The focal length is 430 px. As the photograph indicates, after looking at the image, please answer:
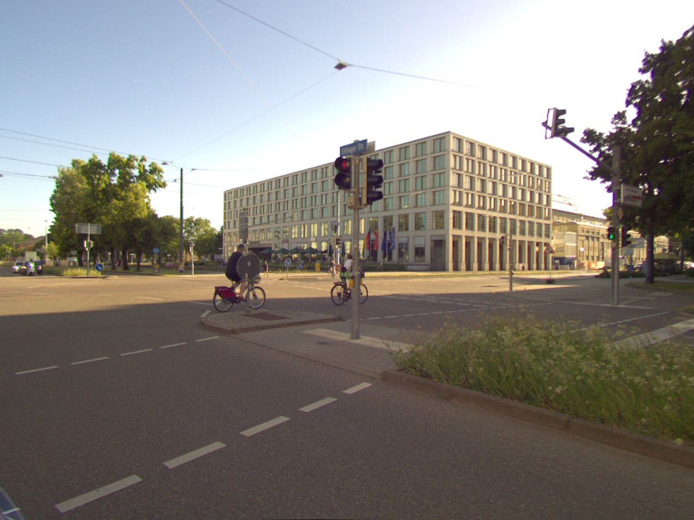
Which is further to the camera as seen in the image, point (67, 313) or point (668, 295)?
point (668, 295)

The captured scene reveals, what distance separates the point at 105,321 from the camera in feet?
33.0

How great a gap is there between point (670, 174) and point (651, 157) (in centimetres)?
143

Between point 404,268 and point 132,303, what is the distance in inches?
2348

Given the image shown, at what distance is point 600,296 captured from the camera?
22229mm

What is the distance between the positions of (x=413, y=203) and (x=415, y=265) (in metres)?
10.8

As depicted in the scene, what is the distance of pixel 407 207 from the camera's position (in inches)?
3123

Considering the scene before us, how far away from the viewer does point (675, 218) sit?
20914 millimetres

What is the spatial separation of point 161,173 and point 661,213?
5916 centimetres

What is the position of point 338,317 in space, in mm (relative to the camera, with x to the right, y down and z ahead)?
(-224, 1459, 11275)

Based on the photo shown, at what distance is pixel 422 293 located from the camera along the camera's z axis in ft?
74.9

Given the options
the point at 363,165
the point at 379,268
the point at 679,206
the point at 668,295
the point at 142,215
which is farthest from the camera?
the point at 379,268

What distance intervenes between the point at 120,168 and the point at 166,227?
1067 cm

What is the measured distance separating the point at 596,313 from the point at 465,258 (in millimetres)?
64321

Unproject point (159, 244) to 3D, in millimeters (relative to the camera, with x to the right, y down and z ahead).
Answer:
(-23582, -1902, 53202)

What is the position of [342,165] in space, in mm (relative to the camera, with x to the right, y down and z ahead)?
(-81, -1595, 7485)

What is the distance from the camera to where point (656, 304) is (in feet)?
60.2

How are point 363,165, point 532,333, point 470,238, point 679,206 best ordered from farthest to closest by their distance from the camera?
point 470,238, point 679,206, point 363,165, point 532,333

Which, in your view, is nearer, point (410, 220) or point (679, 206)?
point (679, 206)

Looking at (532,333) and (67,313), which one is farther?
(67,313)

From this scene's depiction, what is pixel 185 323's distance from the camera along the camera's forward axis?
32.1 ft

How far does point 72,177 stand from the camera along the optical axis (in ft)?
240

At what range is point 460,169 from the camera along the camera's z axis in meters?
75.8
